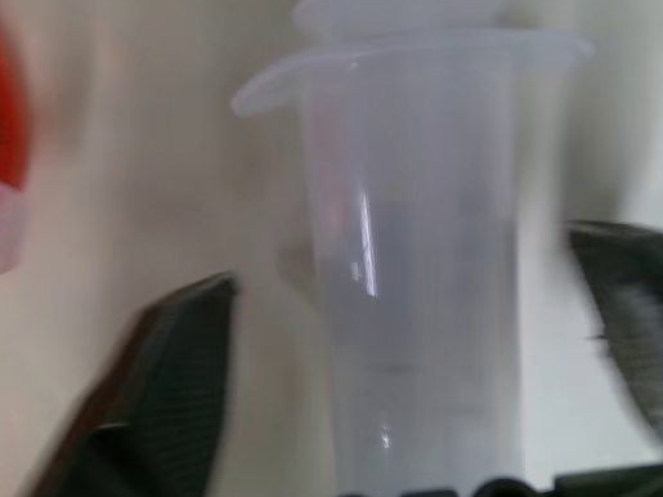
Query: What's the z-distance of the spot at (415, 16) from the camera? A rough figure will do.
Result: 9 cm
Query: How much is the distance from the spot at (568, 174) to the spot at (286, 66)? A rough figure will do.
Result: 6 cm
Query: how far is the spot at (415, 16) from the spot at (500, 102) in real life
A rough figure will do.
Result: 2 cm
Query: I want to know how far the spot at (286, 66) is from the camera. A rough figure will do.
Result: 8 cm
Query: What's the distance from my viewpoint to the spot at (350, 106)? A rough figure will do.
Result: 8 cm
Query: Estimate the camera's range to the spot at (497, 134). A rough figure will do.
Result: 8 cm
